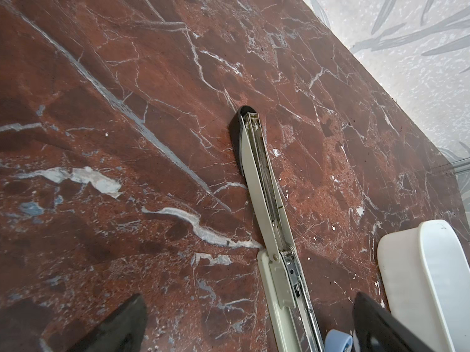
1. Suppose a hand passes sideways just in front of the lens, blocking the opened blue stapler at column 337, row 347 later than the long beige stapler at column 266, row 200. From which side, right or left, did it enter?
left
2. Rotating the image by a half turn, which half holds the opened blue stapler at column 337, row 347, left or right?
left
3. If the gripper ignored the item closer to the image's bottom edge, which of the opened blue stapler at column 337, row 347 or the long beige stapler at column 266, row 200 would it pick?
the long beige stapler
